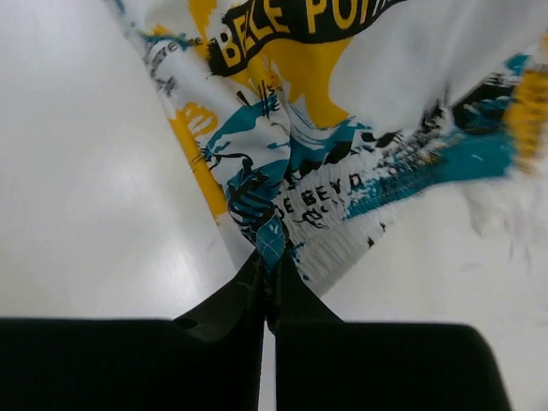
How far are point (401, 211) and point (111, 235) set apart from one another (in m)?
0.16

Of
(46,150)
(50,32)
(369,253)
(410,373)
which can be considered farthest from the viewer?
(369,253)

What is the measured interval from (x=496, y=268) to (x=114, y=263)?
231 mm

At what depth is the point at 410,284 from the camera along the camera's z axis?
22.8cm

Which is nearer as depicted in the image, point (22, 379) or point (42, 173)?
point (22, 379)

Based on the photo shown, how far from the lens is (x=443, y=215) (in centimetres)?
20.7

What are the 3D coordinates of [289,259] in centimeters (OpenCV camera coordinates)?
(0.5, 1.9, 12.9)

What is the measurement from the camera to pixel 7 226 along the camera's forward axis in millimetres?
198

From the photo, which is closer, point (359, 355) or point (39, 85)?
point (359, 355)

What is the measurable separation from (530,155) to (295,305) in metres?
0.18

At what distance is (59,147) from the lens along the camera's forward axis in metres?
0.18

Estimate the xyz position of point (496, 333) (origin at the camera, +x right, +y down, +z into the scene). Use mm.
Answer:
(158, 91, 252)

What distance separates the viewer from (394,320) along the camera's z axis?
9.46 inches

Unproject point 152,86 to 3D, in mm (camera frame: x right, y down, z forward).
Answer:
(-55, -54, 168)

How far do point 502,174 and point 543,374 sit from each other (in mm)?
186

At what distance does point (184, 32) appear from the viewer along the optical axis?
155 mm

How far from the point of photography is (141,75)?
16.6 centimetres

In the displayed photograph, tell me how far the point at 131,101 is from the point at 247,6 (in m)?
0.07

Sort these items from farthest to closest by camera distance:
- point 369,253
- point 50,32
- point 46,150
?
point 369,253 → point 46,150 → point 50,32

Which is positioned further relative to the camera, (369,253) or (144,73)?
(369,253)

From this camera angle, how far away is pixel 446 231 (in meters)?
0.21

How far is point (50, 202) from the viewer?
193 millimetres

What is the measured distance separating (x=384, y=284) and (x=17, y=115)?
215 millimetres
